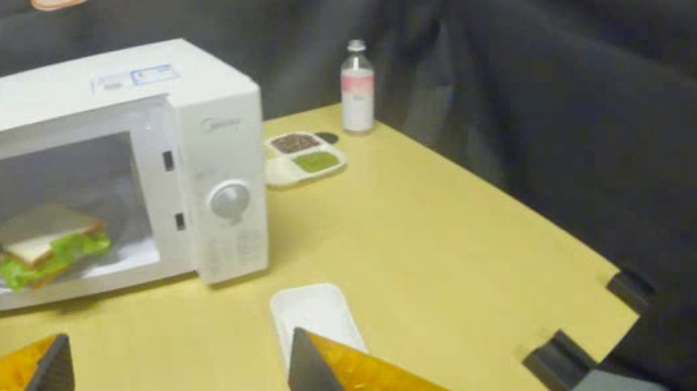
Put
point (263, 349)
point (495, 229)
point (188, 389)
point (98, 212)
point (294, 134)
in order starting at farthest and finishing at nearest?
point (294, 134)
point (495, 229)
point (98, 212)
point (263, 349)
point (188, 389)

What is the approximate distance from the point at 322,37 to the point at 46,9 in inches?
20.91

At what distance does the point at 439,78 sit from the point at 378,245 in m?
0.64

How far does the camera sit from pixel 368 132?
809 mm

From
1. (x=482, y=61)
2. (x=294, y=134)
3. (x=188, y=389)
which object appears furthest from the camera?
(x=482, y=61)

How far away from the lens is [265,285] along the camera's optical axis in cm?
47.3

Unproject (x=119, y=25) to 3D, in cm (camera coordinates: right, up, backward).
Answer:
(-36.0, 32.9, -57.7)

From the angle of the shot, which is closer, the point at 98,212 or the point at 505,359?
the point at 505,359

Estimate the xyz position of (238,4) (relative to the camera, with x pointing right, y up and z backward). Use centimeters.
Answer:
(-17.3, 39.1, -67.7)

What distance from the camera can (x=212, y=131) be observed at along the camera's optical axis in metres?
0.35

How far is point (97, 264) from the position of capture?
16.22 inches

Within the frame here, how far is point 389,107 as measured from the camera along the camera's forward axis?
39.80 inches

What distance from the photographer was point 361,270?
0.51 m

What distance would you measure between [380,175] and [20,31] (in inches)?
25.82

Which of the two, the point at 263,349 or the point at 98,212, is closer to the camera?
the point at 263,349

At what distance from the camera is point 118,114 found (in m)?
0.32

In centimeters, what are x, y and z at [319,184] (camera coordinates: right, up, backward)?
(-4.5, 2.0, -66.3)

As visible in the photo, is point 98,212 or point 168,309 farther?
point 98,212

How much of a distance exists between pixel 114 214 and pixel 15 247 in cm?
15.5

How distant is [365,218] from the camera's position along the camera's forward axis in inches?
23.46

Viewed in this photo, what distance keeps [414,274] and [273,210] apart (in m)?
0.23

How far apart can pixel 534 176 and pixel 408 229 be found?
531mm

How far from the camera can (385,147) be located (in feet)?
2.54
